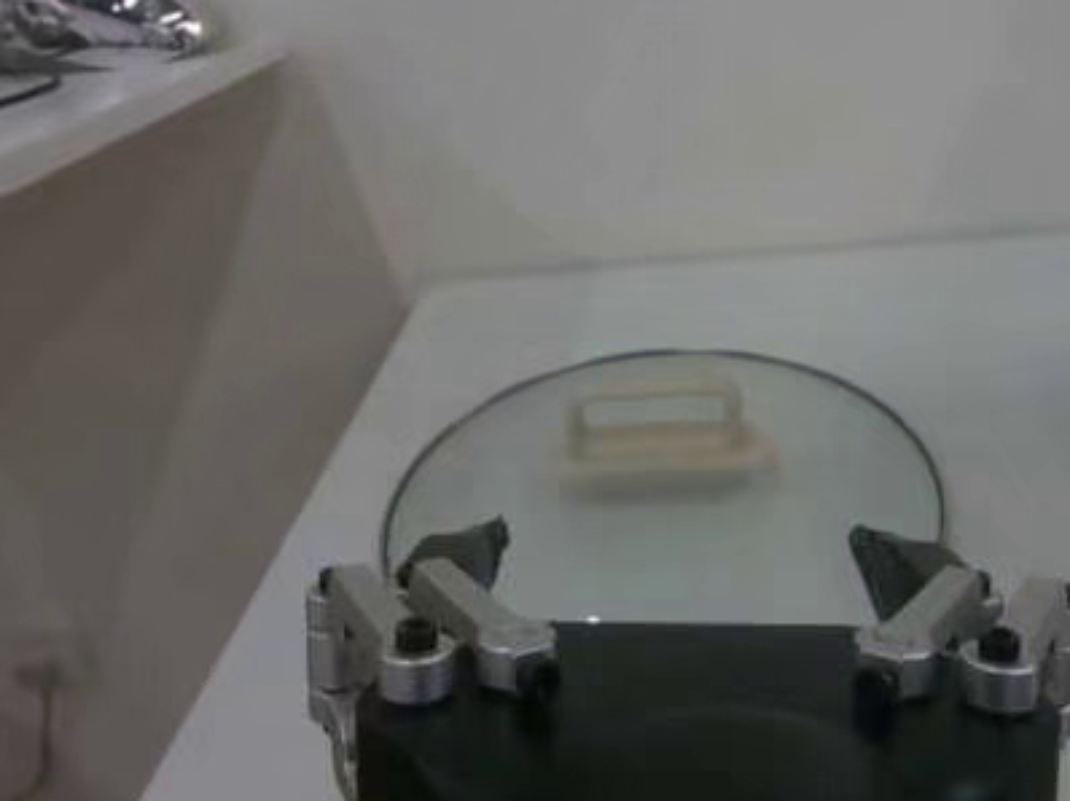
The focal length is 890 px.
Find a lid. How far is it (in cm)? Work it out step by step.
Pixel: (678, 471)
Edge pixels: (402, 482), (940, 490)
Span in pixels = √((940 − 402)² + (490 − 482)²) = 538 px
True span ≈ 28.3 cm
Depth = focal length × true span / span in pixels = 890 × 28.3 / 538 = 46.8 cm
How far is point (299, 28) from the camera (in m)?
0.64
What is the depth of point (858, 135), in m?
0.67
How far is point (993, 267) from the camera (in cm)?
65.3
